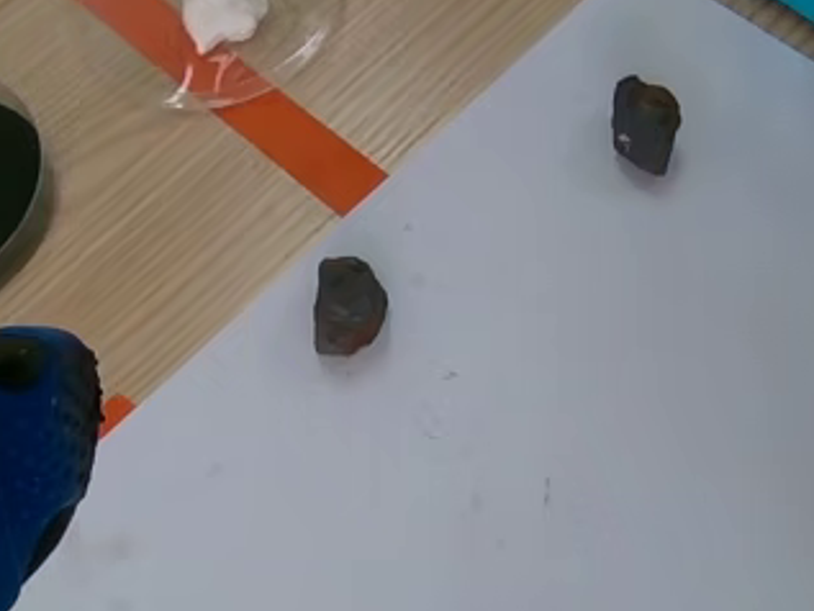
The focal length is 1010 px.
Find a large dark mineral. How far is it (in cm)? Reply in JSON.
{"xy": [353, 301], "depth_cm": 26.9}
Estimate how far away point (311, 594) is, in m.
0.257
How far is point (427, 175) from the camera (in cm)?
30.5
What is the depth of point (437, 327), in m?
0.285
